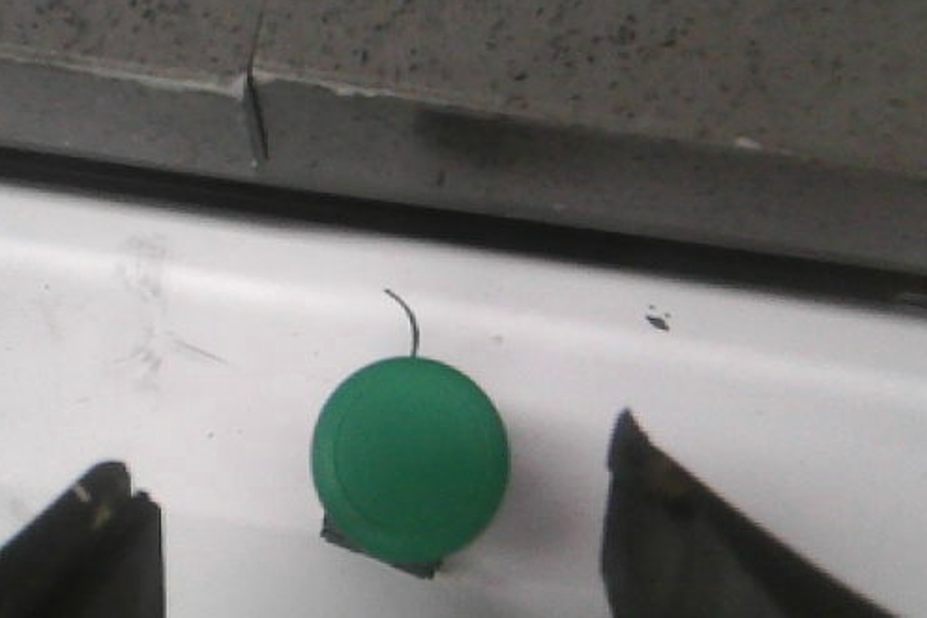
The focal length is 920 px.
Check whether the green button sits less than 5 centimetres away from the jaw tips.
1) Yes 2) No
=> 2
